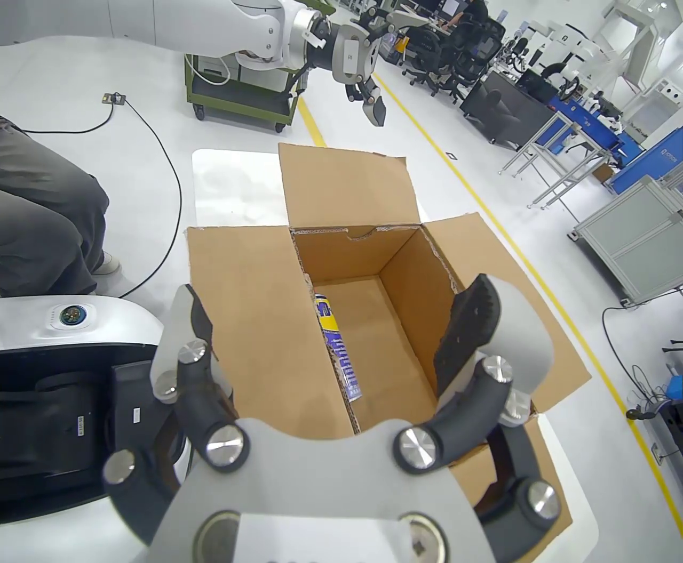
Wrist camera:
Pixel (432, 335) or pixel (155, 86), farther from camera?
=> The more distant is pixel (155, 86).
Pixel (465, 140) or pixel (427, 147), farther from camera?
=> The more distant is pixel (465, 140).
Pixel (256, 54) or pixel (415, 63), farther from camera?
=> The more distant is pixel (415, 63).
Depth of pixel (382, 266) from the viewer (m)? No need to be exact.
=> About 0.5 m.
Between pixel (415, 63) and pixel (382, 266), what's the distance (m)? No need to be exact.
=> Roughly 4.9 m.
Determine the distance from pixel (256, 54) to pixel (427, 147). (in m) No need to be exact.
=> That's roughly 2.8 m.
